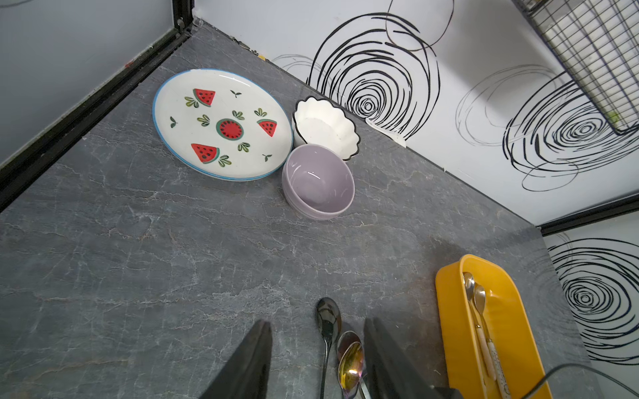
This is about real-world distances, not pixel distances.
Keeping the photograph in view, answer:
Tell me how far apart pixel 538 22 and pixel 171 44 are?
0.549 m

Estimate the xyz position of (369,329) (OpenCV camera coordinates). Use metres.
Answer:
(0.021, 0.047, 0.088)

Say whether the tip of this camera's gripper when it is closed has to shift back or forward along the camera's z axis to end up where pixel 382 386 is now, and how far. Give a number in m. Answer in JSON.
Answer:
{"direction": "back", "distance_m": 0.026}

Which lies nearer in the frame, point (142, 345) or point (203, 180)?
point (142, 345)

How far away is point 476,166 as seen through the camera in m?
0.648

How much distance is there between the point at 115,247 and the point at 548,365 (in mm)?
811

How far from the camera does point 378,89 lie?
0.538 m

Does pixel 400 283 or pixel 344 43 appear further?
pixel 344 43

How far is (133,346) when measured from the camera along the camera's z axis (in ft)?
0.718

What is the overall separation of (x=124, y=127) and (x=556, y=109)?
830 millimetres

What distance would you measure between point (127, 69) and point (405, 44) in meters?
0.520

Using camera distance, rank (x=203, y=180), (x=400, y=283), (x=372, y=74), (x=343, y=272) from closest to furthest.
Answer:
1. (x=203, y=180)
2. (x=343, y=272)
3. (x=400, y=283)
4. (x=372, y=74)

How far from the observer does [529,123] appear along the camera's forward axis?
1.761 ft

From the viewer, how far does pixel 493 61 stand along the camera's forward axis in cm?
45.8

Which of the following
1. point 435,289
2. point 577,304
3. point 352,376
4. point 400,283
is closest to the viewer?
point 352,376

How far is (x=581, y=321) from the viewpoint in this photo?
64.0cm

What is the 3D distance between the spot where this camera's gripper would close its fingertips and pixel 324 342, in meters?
0.240

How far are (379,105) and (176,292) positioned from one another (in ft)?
1.805

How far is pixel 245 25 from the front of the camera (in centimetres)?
48.0

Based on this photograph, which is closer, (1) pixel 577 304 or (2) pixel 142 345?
(2) pixel 142 345

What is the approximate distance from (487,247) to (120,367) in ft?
2.341

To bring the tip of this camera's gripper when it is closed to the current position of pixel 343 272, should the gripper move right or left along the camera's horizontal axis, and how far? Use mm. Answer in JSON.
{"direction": "right", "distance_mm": 42}

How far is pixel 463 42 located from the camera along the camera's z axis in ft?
1.452

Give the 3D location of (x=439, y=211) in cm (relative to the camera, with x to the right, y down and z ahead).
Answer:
(29.4, 2.2, 53.9)

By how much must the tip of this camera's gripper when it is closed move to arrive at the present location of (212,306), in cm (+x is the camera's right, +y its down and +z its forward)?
(-12.2, 6.4, 16.5)

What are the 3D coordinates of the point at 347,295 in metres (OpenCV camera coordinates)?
(0.047, 0.135, 0.342)

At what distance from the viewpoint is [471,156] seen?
2.057 feet
